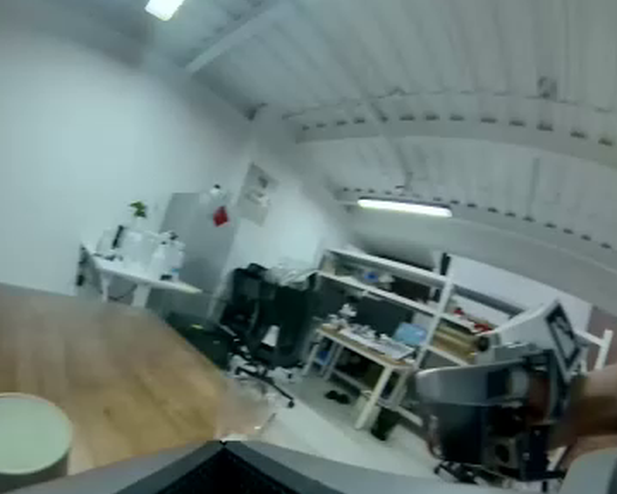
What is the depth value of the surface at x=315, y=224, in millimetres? Maybe 3948 mm.
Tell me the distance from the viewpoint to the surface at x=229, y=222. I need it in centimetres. The depth is 237.7 cm.
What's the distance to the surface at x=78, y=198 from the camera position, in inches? It's 66.4 in away.
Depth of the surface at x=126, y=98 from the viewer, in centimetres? Roughly 195.4 cm from the viewpoint.
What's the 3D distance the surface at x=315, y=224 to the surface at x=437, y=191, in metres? Best guess: 1.658 m.
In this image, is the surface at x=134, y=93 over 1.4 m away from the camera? yes
